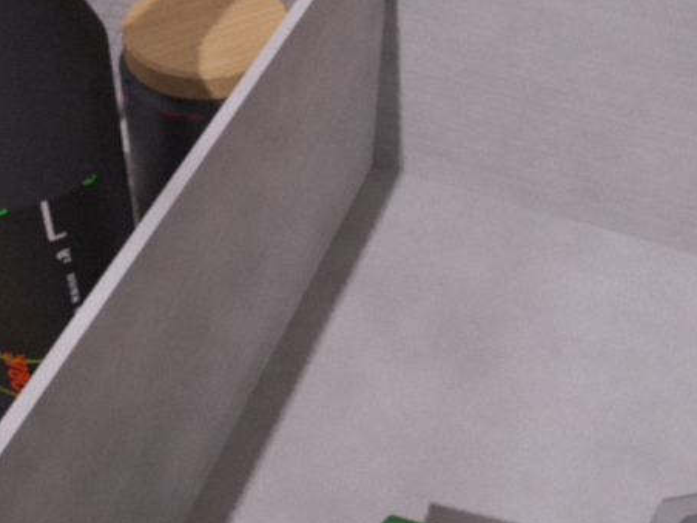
By how much does the camera's distance to pixel (560, 161) exceed its distance to pixel (651, 468) (m)? Return JSON.
Answer: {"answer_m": 0.070}
distance camera pixel (67, 176)
(Unit: m) Return JSON.
Answer: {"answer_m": 0.350}
Camera distance of pixel (293, 330) (m)? Return JSON.
Answer: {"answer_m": 0.507}
